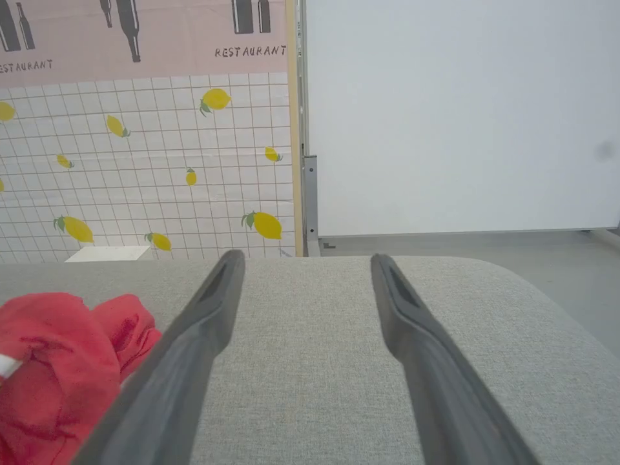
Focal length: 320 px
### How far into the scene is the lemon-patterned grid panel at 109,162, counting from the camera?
About 86 cm from the camera.

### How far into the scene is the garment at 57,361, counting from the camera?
About 18 cm from the camera.

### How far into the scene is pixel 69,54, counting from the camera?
About 74 cm from the camera.

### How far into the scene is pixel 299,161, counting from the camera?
About 87 cm from the camera.

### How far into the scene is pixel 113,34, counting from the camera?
About 73 cm from the camera.

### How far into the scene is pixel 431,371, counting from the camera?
About 7 cm from the camera.

